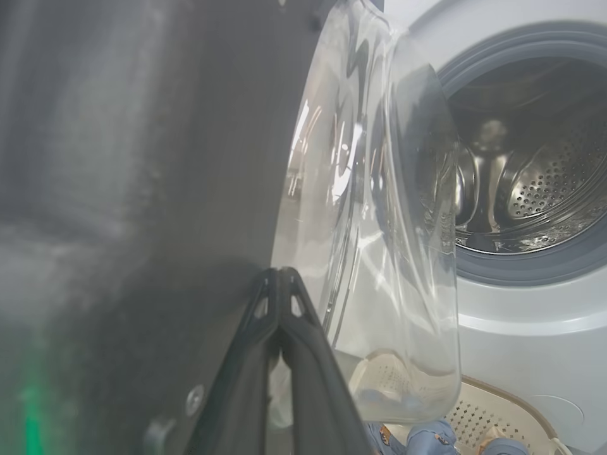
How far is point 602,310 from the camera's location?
417mm

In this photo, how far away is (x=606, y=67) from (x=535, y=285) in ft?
0.913

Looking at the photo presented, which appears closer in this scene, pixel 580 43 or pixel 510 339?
pixel 580 43

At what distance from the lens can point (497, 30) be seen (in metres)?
0.322

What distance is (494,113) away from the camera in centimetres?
39.5

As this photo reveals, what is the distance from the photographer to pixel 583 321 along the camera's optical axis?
43.2cm

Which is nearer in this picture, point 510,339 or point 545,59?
point 545,59

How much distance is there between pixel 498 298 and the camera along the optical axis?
47.7 cm

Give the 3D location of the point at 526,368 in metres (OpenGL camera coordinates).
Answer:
(0.342, -0.216, -0.495)

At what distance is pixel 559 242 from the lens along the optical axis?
1.433 ft

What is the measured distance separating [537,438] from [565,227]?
0.321 meters

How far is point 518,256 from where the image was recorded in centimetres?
45.8

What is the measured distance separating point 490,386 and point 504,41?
0.499 meters

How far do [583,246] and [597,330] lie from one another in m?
0.115

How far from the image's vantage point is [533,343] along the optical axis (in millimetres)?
470

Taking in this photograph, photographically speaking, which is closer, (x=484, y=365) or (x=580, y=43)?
(x=580, y=43)

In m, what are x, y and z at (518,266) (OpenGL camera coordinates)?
(0.301, -0.055, -0.453)
